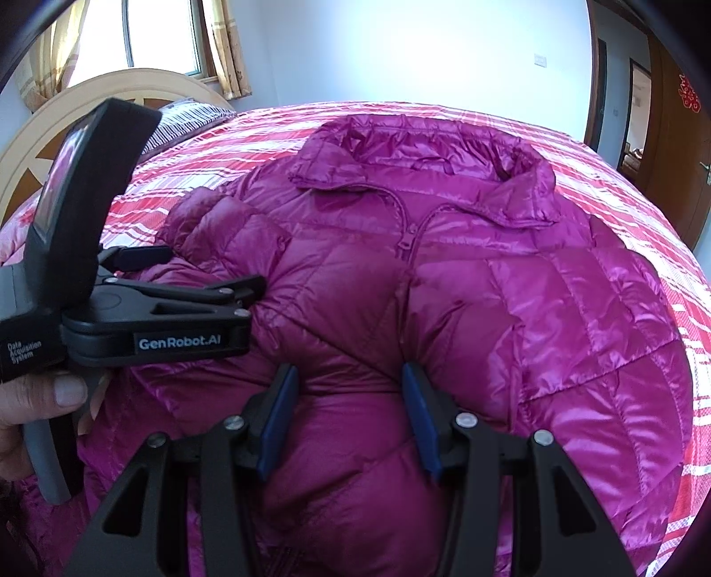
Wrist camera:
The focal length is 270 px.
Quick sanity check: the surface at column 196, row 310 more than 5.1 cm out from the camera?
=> Yes.
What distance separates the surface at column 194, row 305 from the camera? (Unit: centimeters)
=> 10.2 cm.
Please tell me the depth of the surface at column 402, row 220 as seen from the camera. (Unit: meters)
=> 0.180 m.
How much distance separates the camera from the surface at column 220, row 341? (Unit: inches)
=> 3.8 in.
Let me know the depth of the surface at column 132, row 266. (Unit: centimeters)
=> 14.6 cm.
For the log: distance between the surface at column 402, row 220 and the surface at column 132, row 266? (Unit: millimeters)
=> 196 mm.
